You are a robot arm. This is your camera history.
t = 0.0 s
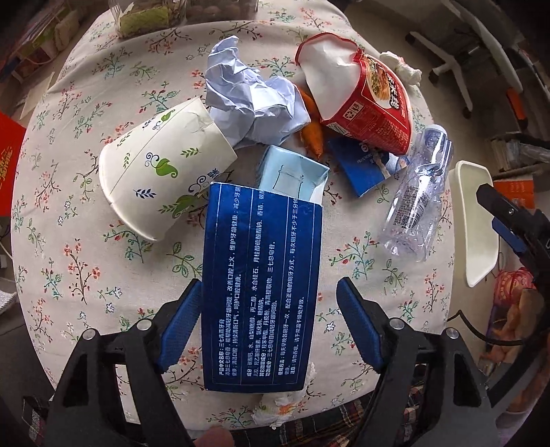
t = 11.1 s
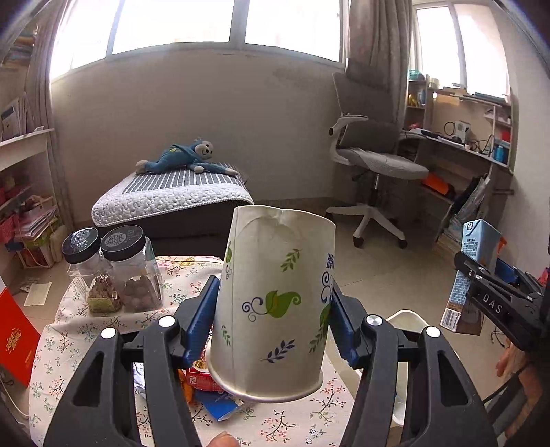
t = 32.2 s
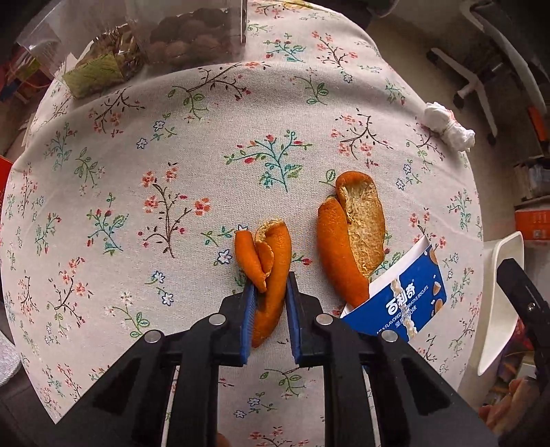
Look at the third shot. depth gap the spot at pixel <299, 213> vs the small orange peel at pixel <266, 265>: 2.6 centimeters
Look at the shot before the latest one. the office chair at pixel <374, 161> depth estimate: 89.5 centimeters
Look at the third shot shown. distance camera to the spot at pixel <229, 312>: 8.4 centimeters
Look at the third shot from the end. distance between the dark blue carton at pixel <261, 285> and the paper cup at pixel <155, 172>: 8.5 centimeters
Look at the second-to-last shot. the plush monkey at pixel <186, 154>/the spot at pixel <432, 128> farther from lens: the spot at pixel <432, 128>
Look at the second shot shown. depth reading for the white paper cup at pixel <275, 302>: 8.3 centimeters
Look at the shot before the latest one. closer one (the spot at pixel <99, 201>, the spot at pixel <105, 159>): the spot at pixel <99, 201>
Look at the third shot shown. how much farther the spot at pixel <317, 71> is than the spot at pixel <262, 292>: 2.5 centimeters
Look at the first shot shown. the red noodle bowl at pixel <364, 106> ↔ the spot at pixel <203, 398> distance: 29.1 centimeters
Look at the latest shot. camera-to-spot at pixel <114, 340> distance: 10.6 centimeters
